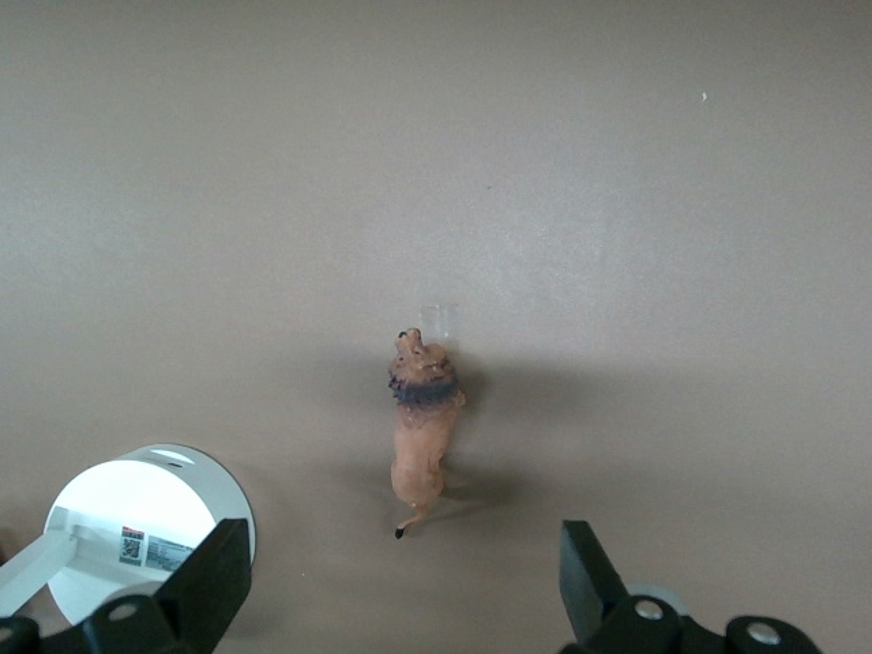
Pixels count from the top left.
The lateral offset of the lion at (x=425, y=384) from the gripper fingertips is 0.4 centimetres right.
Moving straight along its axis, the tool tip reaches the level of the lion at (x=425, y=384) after 7.9 centimetres.
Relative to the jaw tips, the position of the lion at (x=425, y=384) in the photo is higher.
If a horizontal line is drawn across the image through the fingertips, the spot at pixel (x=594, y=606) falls below it.
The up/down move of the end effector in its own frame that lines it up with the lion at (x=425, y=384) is 3.2 centimetres up.
